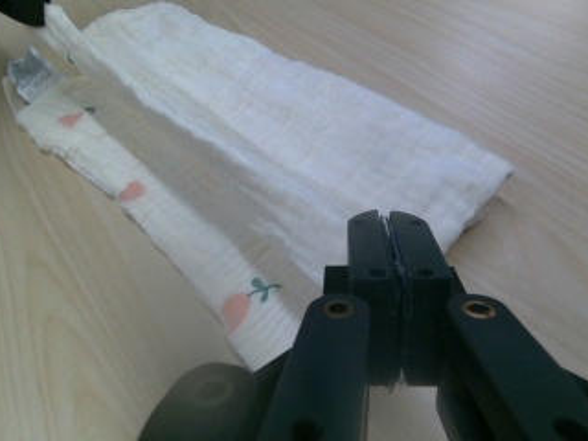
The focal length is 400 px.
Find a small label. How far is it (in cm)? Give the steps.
Position in the image: (33, 76)
Endpoints: (15, 85), (47, 62)
Span in pixels = √((47 - 15)² + (85 - 62)²) = 39 px
Physical span ≈ 2.8 cm
Depth = focal length × physical span / span in pixels = 400 × 2.8 / 39 = 28.7 cm
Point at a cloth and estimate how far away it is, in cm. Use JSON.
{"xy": [241, 149], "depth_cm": 20.7}
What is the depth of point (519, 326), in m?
0.065
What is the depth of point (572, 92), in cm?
22.3
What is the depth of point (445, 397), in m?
0.073
